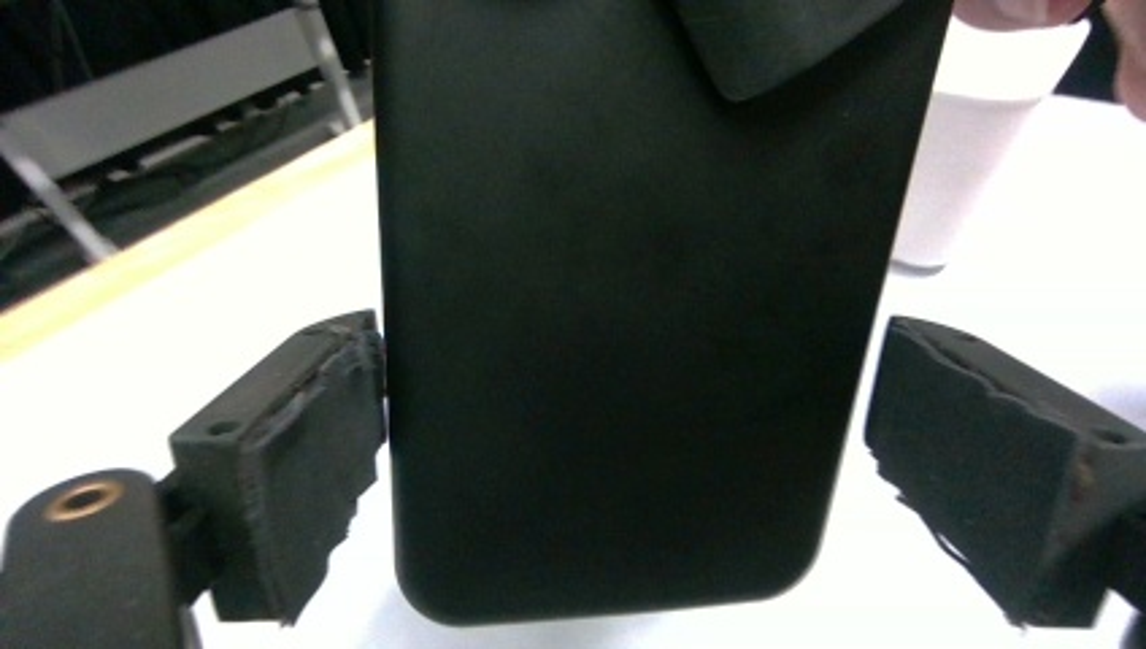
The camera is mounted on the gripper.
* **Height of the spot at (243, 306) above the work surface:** 0.0 centimetres
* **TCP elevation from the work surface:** 12.2 centimetres
